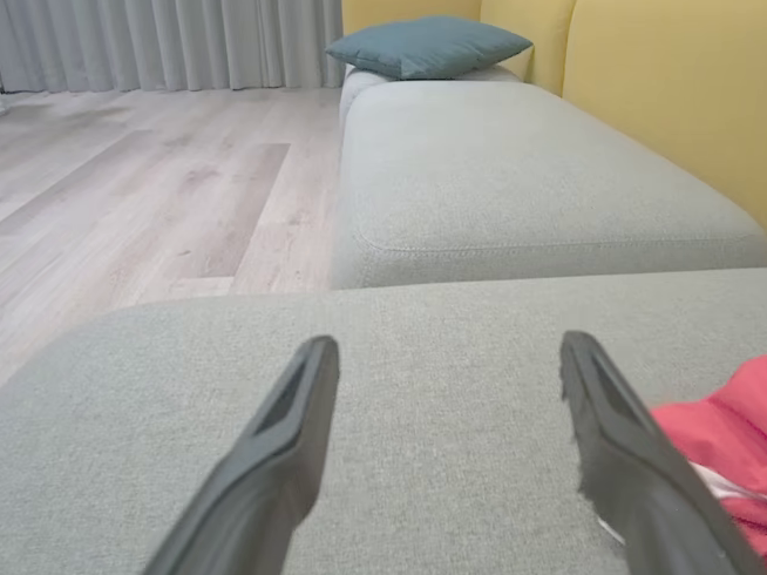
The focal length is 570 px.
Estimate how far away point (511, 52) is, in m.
1.780
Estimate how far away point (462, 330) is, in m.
0.427
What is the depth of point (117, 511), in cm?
28.3
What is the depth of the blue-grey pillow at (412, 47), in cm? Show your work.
True span ≈ 63.6 cm
Opposite edges: (327, 47), (528, 47)
Span in pixels = 528 - 327 = 201 px
Depth = focal length · true span / span in pixels = 570 · 63.6 / 201 = 180.4 cm
